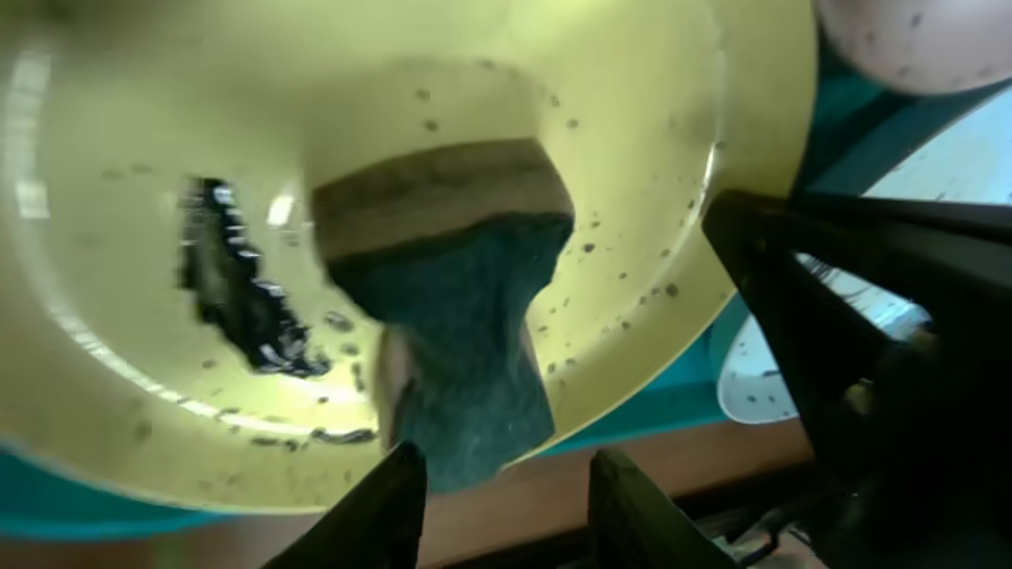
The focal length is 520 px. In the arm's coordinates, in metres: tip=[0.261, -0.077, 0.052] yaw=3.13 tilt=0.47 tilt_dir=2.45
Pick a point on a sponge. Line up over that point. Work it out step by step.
Sponge: at (459, 316)
Spot straight below the gripper: (469, 383)
Error right in the image ≈ 0.000 m
Error up in the image ≈ 0.018 m
Image right, in the arm's axes = (cos(yaw), sin(yaw)) = (cos(3.13), sin(3.13)) = (-1.000, 0.012)
Image up, in the arm's axes = (-sin(yaw), cos(yaw)) = (-0.012, -1.000)
Move = error right * image right + error up * image up = 0.000 * (-1.000, 0.012) + 0.018 * (-0.012, -1.000) = (0.000, -0.018) m
Target = tip + move = (0.261, -0.077) + (0.000, -0.018) = (0.261, -0.095) m
Distance to move = sqrt(0.000^2 + (-0.018)^2) = 0.018 m
Lined up before the move (within 0.02 m)? 0.018 < 0.02, so yes
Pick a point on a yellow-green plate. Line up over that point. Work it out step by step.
Yellow-green plate: at (143, 188)
Spot straight below the gripper: (469, 383)
Error right in the image ≈ -0.051 m
Error up in the image ≈ 0.036 m
Image right, in the arm's axes = (cos(yaw), sin(yaw)) = (cos(3.13), sin(3.13)) = (-1.000, 0.012)
Image up, in the arm's axes = (-sin(yaw), cos(yaw)) = (-0.012, -1.000)
Move = error right * image right + error up * image up = -0.051 * (-1.000, 0.012) + 0.036 * (-0.012, -1.000) = (0.051, -0.037) m
Target = tip + move = (0.261, -0.077) + (0.051, -0.037) = (0.312, -0.114) m
Distance to move = sqrt(0.051^2 + (-0.037)^2) = 0.063 m
Lined up before the move (within 0.02 m)? 0.063 >= 0.02, so no
